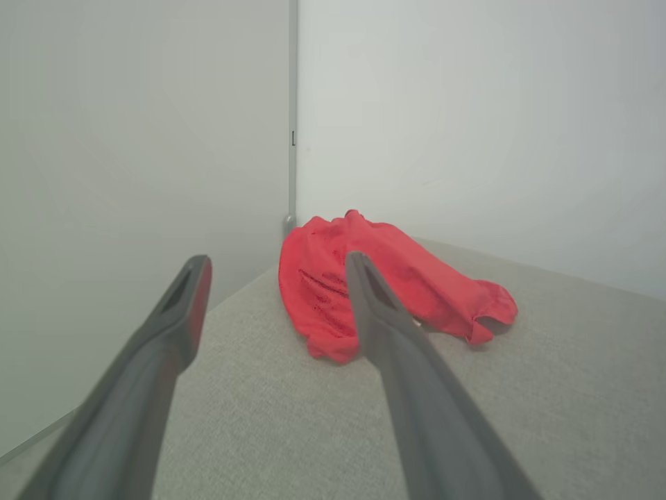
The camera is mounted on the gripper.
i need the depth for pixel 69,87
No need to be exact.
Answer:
It's about 39 cm away.
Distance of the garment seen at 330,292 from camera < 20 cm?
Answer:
No.
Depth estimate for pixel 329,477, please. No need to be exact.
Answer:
Maybe 23 cm.
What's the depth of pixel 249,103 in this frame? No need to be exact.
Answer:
I'd say 70 cm.
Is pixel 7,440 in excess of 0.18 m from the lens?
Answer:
Yes.
